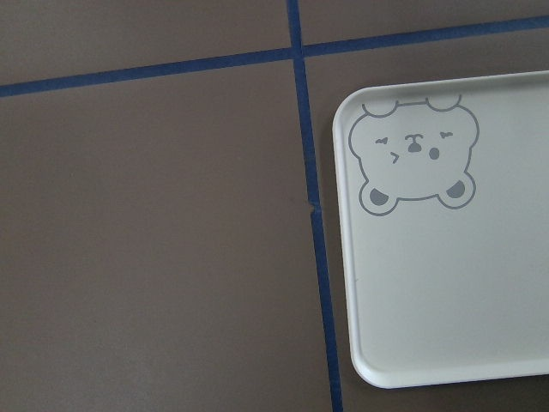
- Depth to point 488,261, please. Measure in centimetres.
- 35.6 cm
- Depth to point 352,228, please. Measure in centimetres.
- 35.6 cm
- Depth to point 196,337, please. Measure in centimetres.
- 37.0 cm
